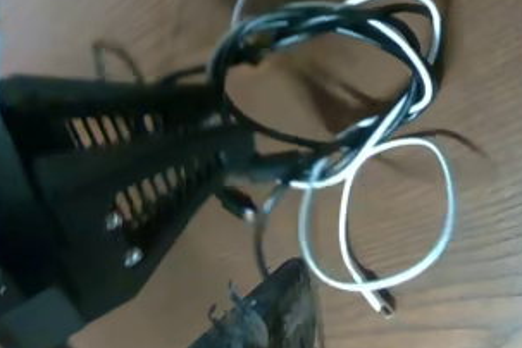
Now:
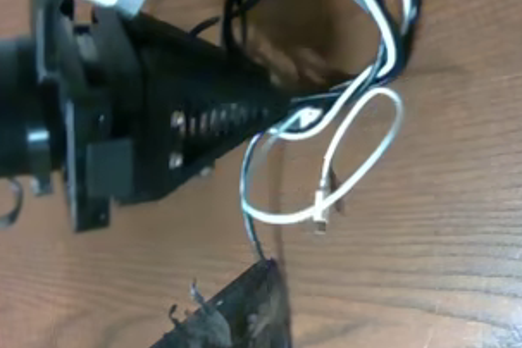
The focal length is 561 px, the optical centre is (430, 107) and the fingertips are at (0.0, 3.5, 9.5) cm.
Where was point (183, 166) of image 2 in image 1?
[144, 257]
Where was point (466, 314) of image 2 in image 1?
[451, 324]
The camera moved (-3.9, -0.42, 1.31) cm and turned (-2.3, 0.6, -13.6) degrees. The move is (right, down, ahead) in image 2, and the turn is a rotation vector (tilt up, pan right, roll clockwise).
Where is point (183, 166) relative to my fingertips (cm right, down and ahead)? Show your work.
Same point in image 1: (144, 257)
Lens distortion: small
With the camera's turn undone = (144, 257) rotated by (2.3, -0.6, 13.6) degrees = (114, 162)
Shift in x = 114 - 183 = -69 px
Pixels from centre = 114 - 430 = -316 px
Depth = (focal length × move right - pixels from centre × move ahead) / shift = (561 × (-3.9) - (-316) × 1.31) / (-69) = (-2187.9 - (-413.96)) / (-69) = -1773.94 / (-69) = 25.7 cm
Right of the camera = (x - centre x) × depth / focal length = (183 - 430) × 25.7 / 561 = -11.3 cm
Down from the camera = (y - centre y) × depth / focal length = (166 - 107) × 25.7 / 561 = 2.7 cm
From the fingertips = (right, down, depth) - fingertips = (-11.3, 2.7, 25.7) - (0.0, 3.5, 9.5) = (-11.3, -0.8, 16.2) cm
Between the fingers? no
